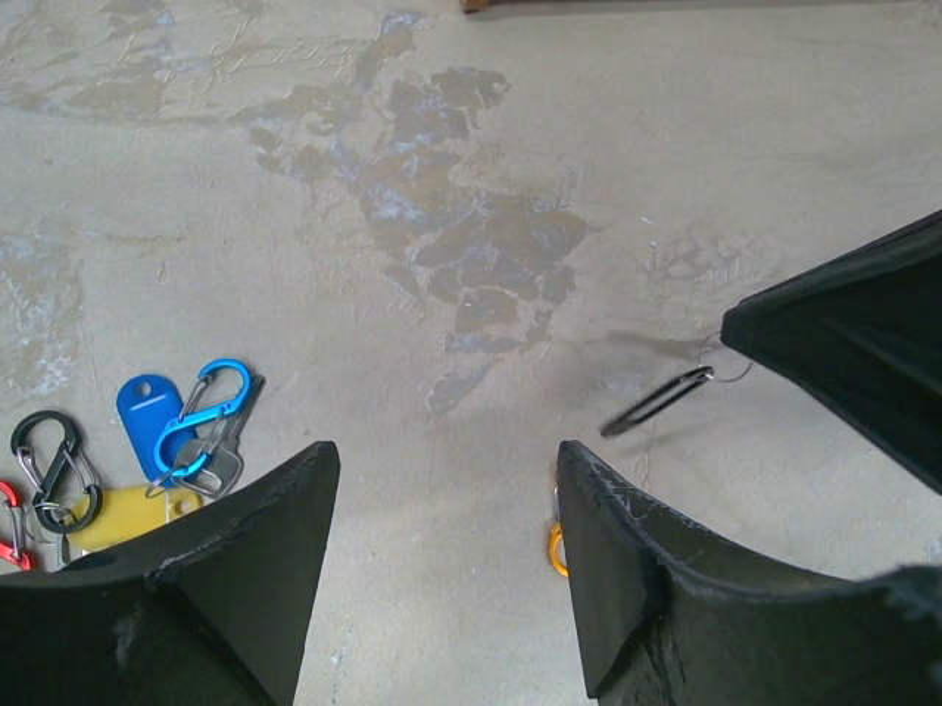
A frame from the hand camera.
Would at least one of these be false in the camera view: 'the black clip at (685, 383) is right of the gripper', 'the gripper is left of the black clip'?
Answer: No
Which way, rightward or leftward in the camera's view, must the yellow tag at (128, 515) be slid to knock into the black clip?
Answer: Rightward
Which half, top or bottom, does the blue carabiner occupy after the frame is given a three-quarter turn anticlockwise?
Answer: Top
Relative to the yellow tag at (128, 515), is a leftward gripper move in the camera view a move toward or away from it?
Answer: Toward
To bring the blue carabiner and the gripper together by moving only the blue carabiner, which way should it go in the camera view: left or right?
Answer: Right
